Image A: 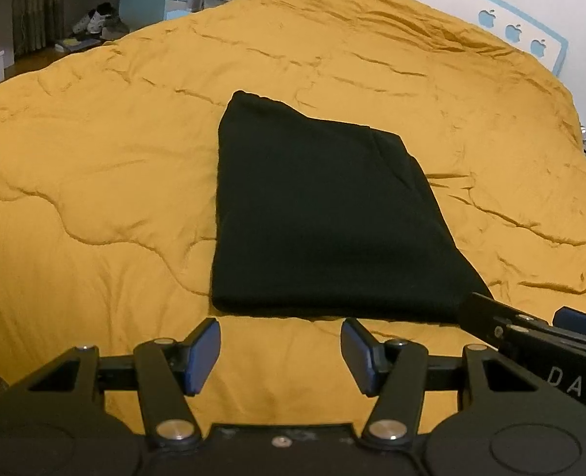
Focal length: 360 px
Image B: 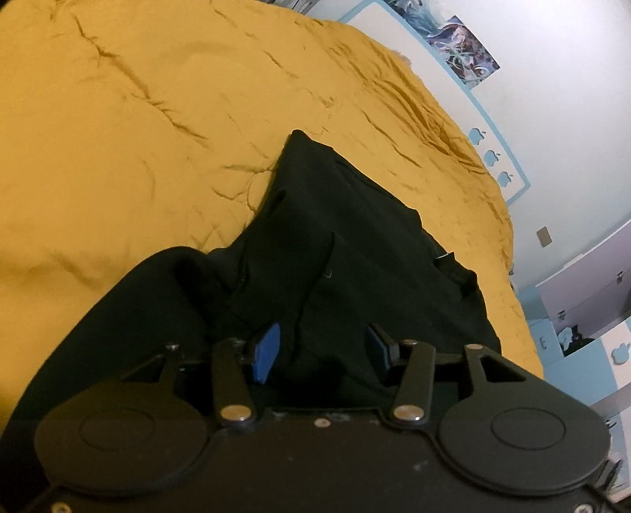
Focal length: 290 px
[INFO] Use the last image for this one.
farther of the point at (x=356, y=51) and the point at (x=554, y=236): point at (x=554, y=236)
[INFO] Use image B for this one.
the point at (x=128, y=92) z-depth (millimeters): 147
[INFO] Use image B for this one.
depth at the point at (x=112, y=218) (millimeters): 112
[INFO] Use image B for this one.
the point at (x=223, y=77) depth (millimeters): 250
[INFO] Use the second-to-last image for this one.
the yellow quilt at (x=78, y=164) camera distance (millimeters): 324
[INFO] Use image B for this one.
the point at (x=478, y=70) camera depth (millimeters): 1295
